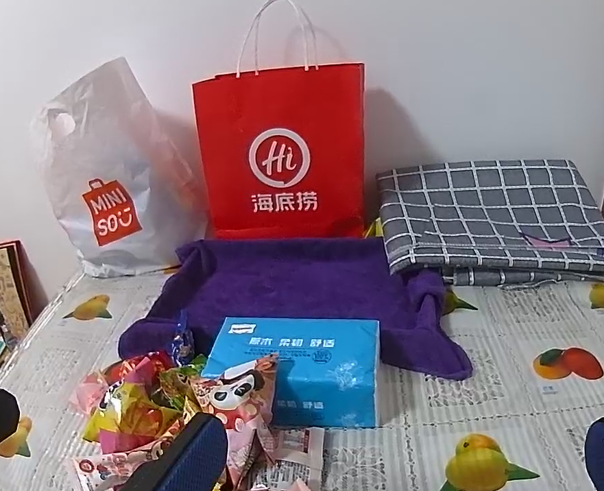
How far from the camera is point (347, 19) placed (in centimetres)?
59.7

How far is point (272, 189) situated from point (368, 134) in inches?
7.68

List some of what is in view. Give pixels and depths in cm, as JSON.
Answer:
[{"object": "red paper bag", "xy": [282, 152], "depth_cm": 56.6}, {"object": "purple towel", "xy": [289, 289], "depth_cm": 55.2}, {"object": "blue tissue box", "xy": [303, 372], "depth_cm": 33.9}, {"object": "white plastic bag", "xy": [107, 180], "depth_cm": 57.0}]

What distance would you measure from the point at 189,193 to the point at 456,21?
491mm

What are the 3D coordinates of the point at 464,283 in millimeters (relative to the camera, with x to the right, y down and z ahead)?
(208, 48, 513)

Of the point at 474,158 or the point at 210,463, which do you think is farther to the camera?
the point at 474,158

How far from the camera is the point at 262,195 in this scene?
60.1cm

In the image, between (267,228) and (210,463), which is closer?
(210,463)

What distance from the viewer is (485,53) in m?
0.59

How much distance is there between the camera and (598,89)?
570mm

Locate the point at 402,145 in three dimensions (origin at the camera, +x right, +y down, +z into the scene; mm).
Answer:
(160, -167, 672)

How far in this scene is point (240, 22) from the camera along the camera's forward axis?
2.020 ft

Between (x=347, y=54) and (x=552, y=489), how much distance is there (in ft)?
2.08

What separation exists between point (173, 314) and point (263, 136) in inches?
10.11

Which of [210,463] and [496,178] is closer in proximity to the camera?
[210,463]

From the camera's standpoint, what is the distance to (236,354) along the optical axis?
36.7 centimetres

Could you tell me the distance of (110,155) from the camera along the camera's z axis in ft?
1.78

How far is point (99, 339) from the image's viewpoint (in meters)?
0.51
